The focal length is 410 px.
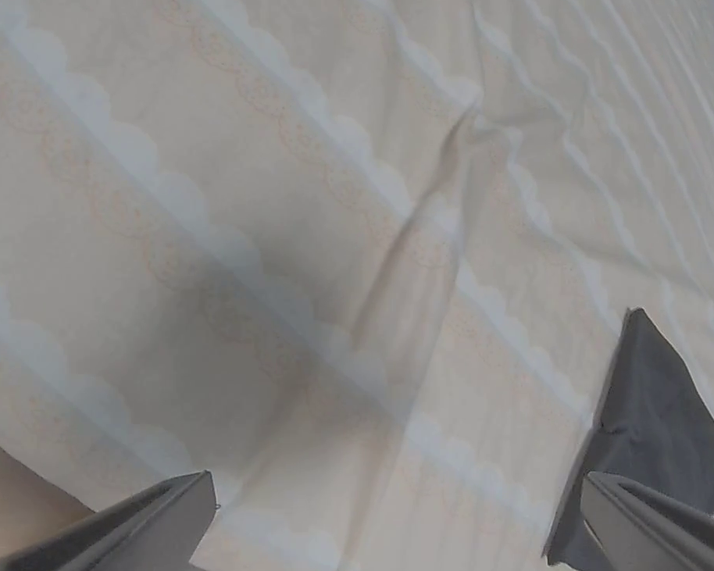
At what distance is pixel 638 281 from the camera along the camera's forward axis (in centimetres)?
29.1

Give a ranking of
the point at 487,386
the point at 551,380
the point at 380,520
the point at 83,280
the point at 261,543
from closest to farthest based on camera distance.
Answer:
the point at 83,280 → the point at 261,543 → the point at 380,520 → the point at 487,386 → the point at 551,380

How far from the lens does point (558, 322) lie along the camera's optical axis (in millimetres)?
240

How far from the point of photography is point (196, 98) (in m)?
0.156

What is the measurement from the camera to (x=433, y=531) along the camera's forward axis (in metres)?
0.187

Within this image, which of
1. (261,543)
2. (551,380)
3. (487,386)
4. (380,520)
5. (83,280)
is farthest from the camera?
(551,380)

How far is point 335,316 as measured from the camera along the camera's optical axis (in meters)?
0.175

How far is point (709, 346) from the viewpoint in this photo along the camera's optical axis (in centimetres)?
36.8

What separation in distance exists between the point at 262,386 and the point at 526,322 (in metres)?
0.154

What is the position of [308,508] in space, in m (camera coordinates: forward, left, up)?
(0.162, 0.022, -0.096)

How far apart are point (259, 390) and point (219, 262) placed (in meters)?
0.053

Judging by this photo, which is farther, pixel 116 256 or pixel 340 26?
pixel 340 26

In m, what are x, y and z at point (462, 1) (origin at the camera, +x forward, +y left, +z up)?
(0.222, -0.065, 0.183)

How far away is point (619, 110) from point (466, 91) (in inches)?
7.91

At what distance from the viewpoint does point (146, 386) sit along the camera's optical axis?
0.141 m

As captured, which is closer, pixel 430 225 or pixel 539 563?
pixel 430 225

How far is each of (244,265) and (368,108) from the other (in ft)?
0.324

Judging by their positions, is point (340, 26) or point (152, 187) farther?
point (340, 26)

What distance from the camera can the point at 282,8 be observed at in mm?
175

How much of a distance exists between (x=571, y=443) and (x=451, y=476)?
0.106 meters

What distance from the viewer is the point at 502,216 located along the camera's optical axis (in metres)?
0.221

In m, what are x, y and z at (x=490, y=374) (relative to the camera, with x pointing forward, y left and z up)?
(0.210, -0.072, -0.049)

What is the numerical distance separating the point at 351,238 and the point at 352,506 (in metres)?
0.122
